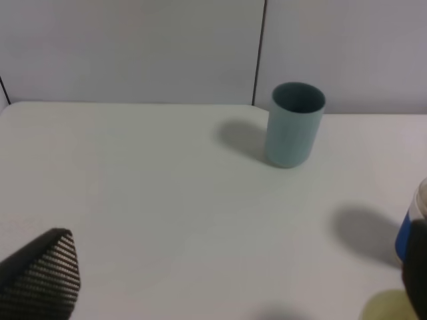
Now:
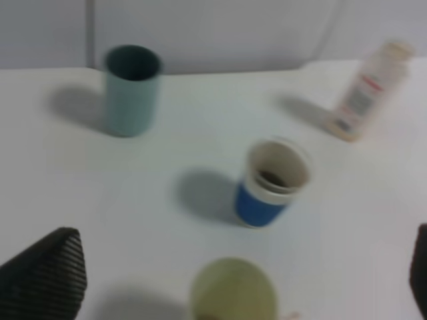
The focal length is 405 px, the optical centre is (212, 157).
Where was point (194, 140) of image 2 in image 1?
[351, 177]
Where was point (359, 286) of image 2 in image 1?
out of view
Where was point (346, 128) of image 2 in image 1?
out of view
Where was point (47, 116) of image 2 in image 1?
[215, 144]
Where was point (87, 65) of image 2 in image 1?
[250, 103]
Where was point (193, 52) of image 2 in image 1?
[353, 92]
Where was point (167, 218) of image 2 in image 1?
[323, 248]
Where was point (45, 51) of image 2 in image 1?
[217, 90]
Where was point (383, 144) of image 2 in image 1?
out of view
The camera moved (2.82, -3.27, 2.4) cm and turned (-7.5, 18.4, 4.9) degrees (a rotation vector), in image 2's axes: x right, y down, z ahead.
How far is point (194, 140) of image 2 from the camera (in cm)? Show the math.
In image 1: (351, 177)
Lens distortion: small
Corrected for the turn = (351, 177) rotated by (7.5, -18.4, -4.9) degrees = (215, 118)
Parallax in y = 118 - 140 = -22 px
Pixels from centre = 118 - 157 = -39 px
Depth = (focal length · move down - pixels from centre · move ahead) / parallax = (405 · (-3.27) - (-39) · 2.4) / (-22) = (-1324.35 - (-93.6)) / (-22) = -1230.75 / (-22) = 55.9 cm
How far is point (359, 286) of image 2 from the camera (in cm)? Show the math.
In image 1: out of view, so can't triangulate
Depth by eye ≈ 46.3 cm
